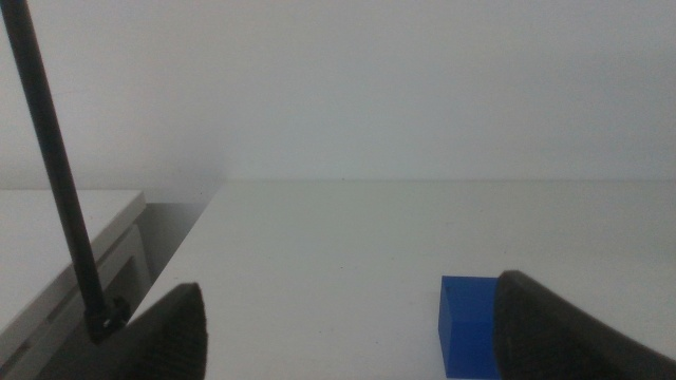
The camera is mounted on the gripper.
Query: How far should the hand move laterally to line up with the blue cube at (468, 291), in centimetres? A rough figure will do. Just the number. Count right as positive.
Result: 9
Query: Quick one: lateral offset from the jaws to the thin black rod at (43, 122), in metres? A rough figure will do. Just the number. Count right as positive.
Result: -0.25
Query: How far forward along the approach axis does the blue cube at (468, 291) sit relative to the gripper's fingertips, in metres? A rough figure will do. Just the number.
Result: 0.18
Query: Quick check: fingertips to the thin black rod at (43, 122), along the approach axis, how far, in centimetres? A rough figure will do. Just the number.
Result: 31
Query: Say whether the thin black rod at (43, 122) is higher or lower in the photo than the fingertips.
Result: higher
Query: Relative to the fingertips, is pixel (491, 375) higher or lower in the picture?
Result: lower
